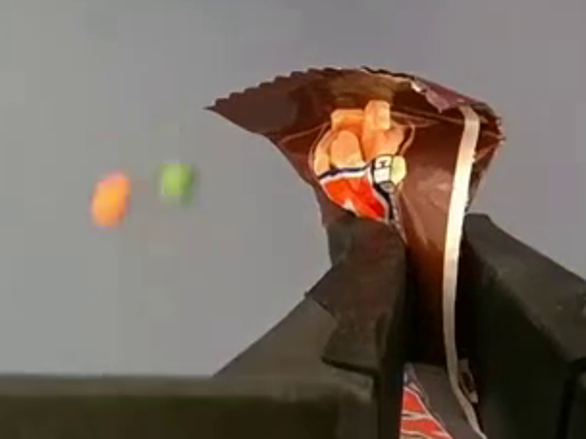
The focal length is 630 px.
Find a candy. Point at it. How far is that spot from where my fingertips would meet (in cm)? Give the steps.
Where the fingertips would meet: at (426, 256), depth ≈ 11.0 cm
Candy: at (108, 205), depth ≈ 28.7 cm
Forward = object depth − fingertip depth = 28.7 − 11.0 = 17.7 cm
Right of the fingertips ≈ -13.0 cm
Down from the fingertips ≈ 0.8 cm
Straight-line distance = √(forward² + right² + down²) = √(17.7² + (-13.0)² + 0.8²) = 22.0 cm
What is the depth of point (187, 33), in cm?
34.2
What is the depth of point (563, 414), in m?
0.059
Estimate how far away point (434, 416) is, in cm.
10.2
